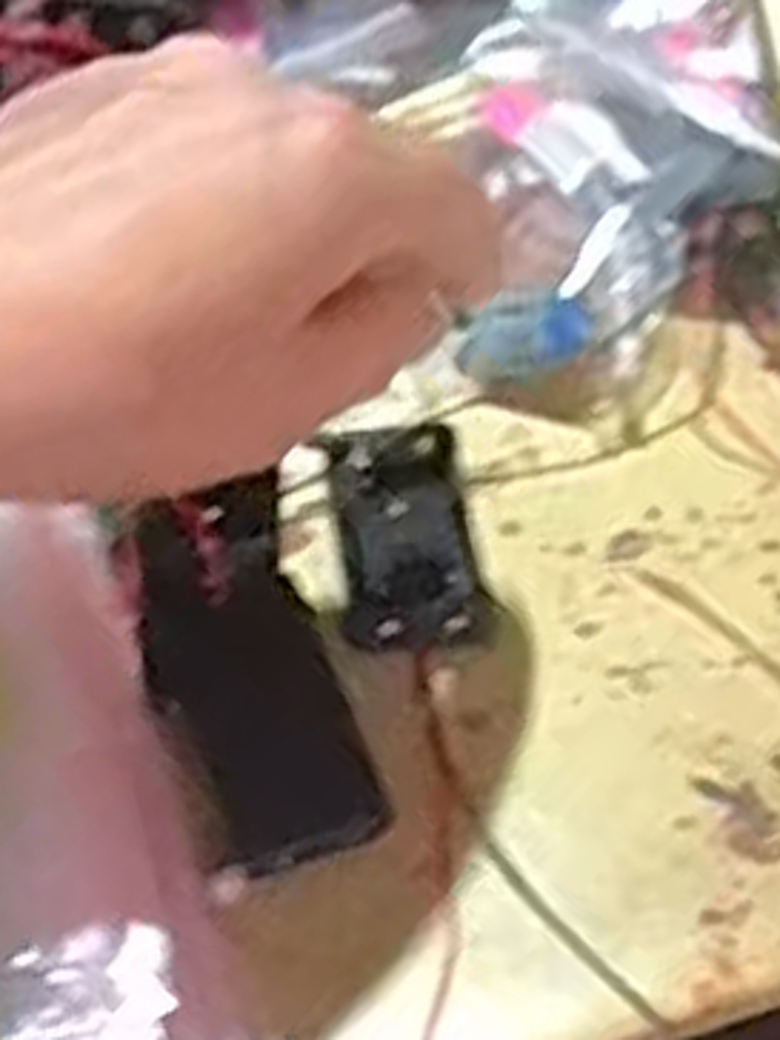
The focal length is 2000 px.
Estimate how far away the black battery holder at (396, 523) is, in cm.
45.8
